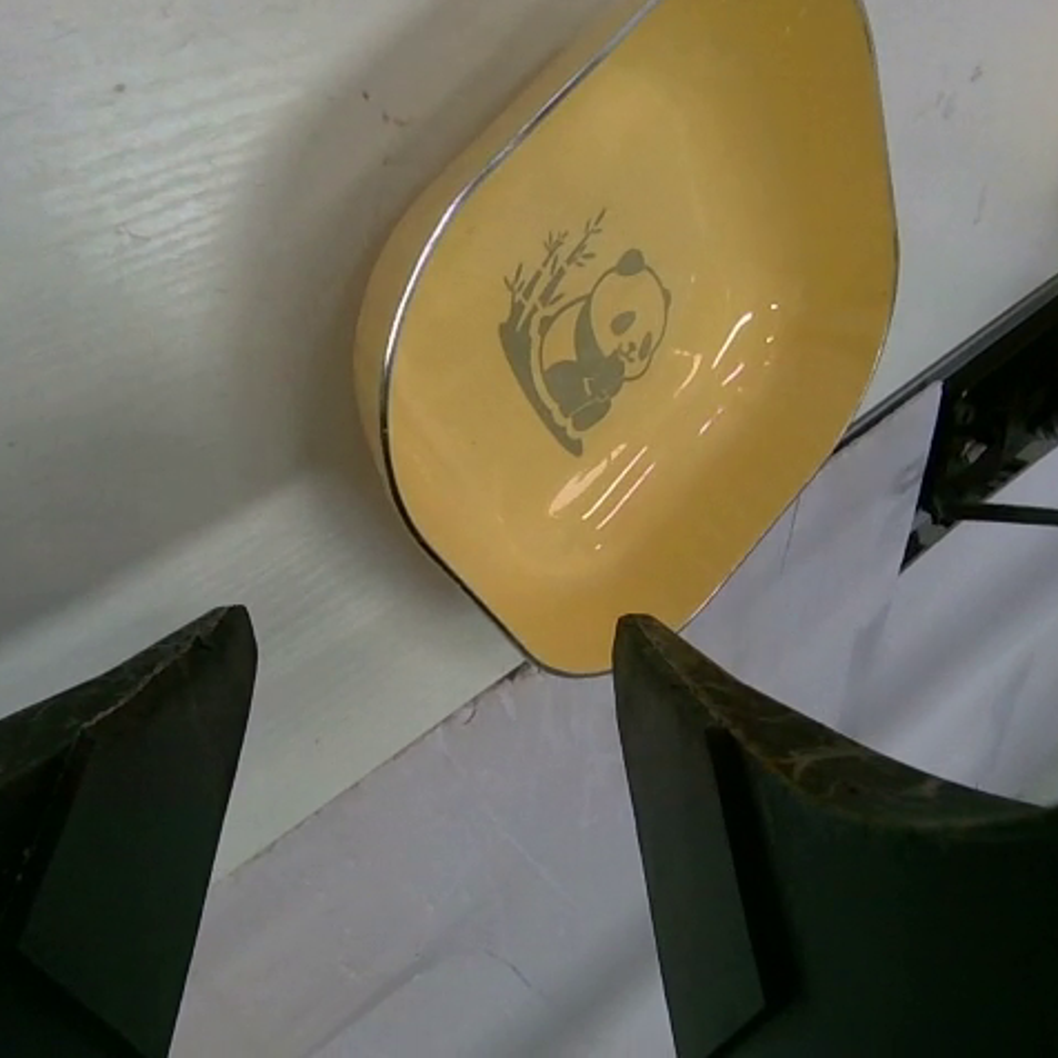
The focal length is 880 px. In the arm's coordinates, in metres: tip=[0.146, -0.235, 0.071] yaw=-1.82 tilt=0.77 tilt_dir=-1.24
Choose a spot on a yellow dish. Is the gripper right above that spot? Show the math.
Yellow dish: at (623, 323)
Spot straight below the gripper: (278, 517)
Offset right in the picture ≈ 0.098 m
Offset up in the picture ≈ 0.027 m
Picture right, in the arm's axes = (cos(yaw), sin(yaw)) = (cos(-1.82), sin(-1.82)) = (-0.247, -0.969)
Picture up, in the arm's axes = (-sin(yaw), cos(yaw)) = (0.969, -0.247)
Move = offset right · picture right + offset up · picture up = 0.098 · (-0.247, -0.969) + 0.027 · (0.969, -0.247) = (0.002, -0.102) m
New position = tip + move = (0.146, -0.235) + (0.002, -0.102) = (0.148, -0.337) m
Length of the move = √(0.002² + (-0.102)²) = 0.102 m
Lined up (within 0.02 m)? 0.102 ≥ 0.02, so no
